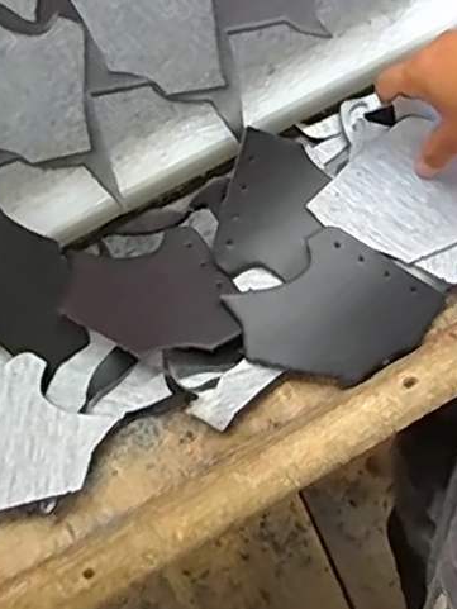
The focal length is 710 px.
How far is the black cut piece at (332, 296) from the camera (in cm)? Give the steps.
Edge pixels: (248, 359), (393, 260)
Actual span ≈ 11.9 cm
Span in the image = sqrt((393 - 248)^2 + (359 - 260)^2) = 176 px
Depth = focal length * actual span / span in the image = 710 * 11.9 / 176 = 48.0 cm
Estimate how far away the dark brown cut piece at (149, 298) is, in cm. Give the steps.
Edge pixels: (65, 290), (234, 290)
Actual span ≈ 11.8 cm
Span in the image = 234 - 65 = 169 px
Depth = focal length * actual span / span in the image = 710 * 11.8 / 169 = 49.6 cm
